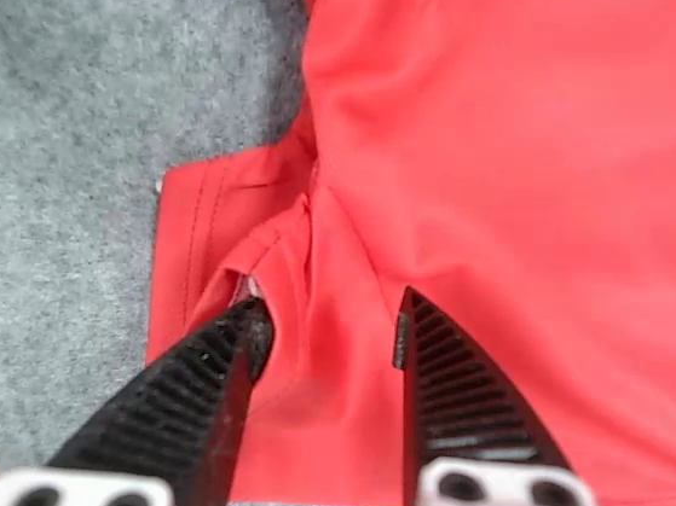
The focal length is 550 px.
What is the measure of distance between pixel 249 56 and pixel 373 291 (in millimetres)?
78

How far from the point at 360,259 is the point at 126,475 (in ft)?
0.32

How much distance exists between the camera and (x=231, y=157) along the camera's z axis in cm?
16.5

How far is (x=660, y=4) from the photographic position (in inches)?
6.33

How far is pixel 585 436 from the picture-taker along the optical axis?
0.614 ft

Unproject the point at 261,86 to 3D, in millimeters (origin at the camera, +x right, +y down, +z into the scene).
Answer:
(-22, -49, 160)

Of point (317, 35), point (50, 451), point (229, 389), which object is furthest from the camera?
point (50, 451)

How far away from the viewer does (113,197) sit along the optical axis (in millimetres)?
166

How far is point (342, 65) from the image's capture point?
14.3 cm

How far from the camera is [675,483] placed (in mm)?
193

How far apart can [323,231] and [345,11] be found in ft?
0.19

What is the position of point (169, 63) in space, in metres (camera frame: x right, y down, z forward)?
(-0.048, -0.054, 0.154)

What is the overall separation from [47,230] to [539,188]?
0.15 metres

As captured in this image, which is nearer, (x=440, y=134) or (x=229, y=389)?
(x=229, y=389)

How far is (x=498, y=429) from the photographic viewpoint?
0.09 m

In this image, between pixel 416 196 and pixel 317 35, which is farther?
pixel 416 196

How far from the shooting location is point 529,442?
0.292 ft

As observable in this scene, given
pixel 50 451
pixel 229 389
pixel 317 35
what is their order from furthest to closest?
pixel 50 451 → pixel 317 35 → pixel 229 389

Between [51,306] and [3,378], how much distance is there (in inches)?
1.32

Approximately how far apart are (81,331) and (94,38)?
9.4 cm

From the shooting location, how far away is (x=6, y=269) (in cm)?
17.0

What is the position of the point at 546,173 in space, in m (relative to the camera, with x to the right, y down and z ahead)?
(0.062, -0.024, 0.167)
